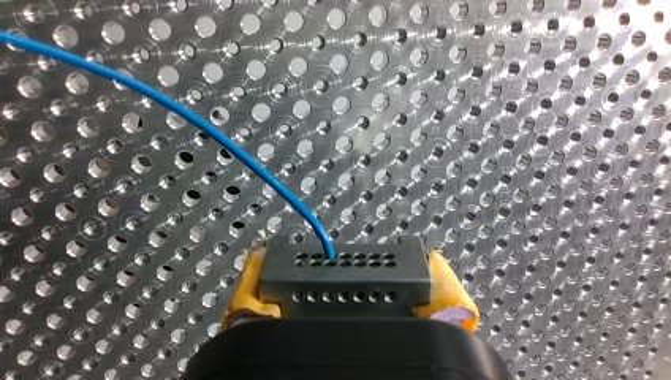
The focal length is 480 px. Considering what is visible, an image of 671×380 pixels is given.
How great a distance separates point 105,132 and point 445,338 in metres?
0.20

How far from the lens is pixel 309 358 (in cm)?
8.1

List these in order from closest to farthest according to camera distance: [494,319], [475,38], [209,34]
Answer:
[209,34]
[475,38]
[494,319]

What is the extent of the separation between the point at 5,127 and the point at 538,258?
29.3 cm

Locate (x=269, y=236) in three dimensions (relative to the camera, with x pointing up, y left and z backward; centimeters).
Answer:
(-1.8, 3.7, -25.8)

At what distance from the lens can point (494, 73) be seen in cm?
24.7

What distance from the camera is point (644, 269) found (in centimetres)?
30.9

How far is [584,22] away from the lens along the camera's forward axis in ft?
0.81

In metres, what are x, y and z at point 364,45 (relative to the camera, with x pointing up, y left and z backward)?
(0.077, -0.013, -0.231)

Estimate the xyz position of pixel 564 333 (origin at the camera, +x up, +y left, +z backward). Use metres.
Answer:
(-0.086, -0.151, -0.318)

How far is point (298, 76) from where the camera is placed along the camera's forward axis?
23.1 cm

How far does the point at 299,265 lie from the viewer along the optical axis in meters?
0.12

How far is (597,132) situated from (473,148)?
0.238ft

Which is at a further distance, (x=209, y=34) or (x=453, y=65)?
(x=453, y=65)

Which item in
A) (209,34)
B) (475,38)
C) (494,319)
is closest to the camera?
(209,34)

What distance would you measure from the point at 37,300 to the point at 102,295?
3.2 centimetres

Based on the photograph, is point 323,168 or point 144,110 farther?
point 323,168

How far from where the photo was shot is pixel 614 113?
10.49 inches

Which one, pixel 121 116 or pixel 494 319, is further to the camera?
pixel 494 319

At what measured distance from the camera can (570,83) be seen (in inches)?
10.13

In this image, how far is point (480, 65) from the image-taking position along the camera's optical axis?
24.4 centimetres

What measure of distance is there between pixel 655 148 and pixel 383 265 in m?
0.24
